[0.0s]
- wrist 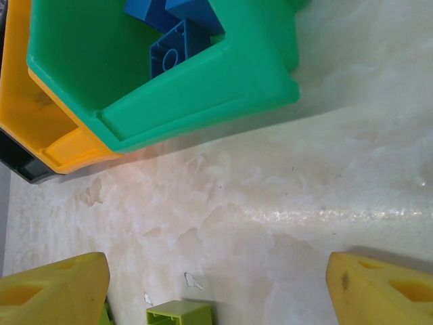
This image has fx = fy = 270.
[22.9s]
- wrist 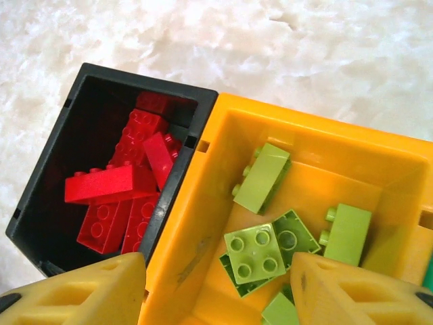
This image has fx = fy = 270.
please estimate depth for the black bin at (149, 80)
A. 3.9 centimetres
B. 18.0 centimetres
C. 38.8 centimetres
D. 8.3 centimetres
B
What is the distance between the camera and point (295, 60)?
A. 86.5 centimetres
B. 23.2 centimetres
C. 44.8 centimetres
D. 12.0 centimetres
B
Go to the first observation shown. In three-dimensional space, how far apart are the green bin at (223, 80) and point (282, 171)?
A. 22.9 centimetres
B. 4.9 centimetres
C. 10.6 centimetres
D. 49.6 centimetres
B
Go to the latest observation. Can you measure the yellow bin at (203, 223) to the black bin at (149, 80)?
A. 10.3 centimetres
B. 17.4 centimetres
A
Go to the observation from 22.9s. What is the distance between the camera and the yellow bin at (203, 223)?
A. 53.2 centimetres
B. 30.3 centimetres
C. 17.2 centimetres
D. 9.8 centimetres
C
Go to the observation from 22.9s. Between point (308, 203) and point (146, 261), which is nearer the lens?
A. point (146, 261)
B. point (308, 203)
A
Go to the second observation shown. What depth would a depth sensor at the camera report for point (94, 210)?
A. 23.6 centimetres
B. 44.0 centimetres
A
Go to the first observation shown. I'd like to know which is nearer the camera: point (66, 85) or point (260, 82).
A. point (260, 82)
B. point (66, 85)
A
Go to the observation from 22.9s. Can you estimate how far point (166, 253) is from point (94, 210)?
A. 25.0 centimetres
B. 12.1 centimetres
B
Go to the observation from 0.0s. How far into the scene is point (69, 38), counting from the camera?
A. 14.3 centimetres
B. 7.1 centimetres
A
